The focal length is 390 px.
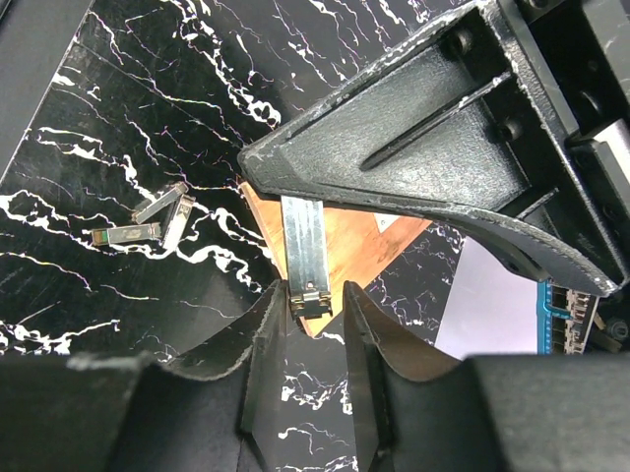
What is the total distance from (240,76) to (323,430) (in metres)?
0.48

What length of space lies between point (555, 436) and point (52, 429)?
0.04 metres

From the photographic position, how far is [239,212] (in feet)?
1.40

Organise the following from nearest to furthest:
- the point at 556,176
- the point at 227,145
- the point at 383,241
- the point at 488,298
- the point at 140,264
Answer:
1. the point at 556,176
2. the point at 140,264
3. the point at 227,145
4. the point at 383,241
5. the point at 488,298

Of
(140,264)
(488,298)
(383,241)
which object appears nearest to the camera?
(140,264)

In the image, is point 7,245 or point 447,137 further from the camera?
point 7,245

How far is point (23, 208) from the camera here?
29.6 cm

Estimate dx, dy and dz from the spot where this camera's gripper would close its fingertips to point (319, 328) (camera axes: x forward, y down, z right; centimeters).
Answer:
(36.4, 9.9, 0.3)

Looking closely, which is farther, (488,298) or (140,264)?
(488,298)

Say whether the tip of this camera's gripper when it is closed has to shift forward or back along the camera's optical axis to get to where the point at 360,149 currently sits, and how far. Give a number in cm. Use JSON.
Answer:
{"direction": "back", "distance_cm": 3.0}

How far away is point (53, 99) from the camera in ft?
0.99

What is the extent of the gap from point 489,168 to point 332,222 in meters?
0.38

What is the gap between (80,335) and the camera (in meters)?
0.33

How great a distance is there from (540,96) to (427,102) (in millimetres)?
31

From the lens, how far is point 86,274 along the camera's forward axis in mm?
330

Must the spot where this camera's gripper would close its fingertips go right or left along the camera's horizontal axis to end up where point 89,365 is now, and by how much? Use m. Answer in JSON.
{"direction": "left", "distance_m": 0.019}

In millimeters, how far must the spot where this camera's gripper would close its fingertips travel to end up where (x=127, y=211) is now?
265

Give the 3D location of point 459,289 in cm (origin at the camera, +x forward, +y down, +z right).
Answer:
(75.1, 9.6, 27.4)

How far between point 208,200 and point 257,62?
0.528ft

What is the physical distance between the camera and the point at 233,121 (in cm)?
40.7

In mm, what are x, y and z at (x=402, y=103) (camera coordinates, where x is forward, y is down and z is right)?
(118, -42, 26)

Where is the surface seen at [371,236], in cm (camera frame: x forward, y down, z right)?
(56.2, -0.5, 7.7)

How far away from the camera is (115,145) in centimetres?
33.4

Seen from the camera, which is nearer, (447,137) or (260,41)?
(447,137)

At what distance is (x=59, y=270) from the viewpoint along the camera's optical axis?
1.038 feet

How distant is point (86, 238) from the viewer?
0.33 meters

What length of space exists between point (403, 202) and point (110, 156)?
303mm
